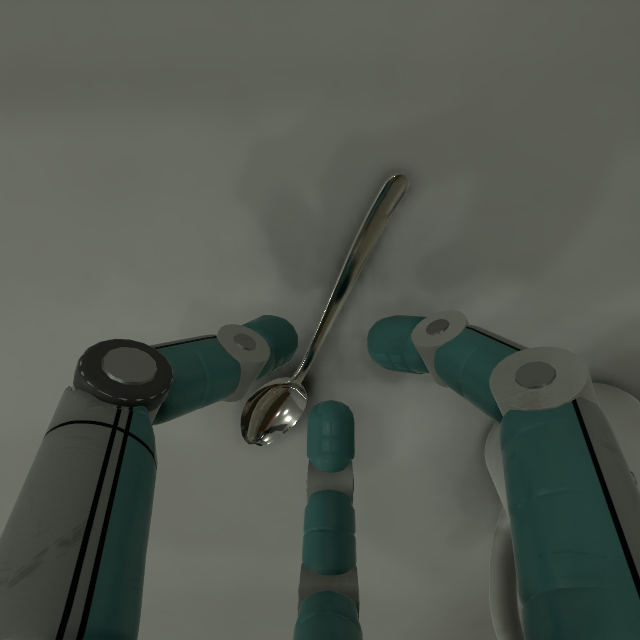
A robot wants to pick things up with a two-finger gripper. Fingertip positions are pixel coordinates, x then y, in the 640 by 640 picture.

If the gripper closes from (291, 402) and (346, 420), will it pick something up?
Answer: No

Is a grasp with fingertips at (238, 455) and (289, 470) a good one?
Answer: No

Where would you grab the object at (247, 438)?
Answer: [[287, 321], [349, 342]]

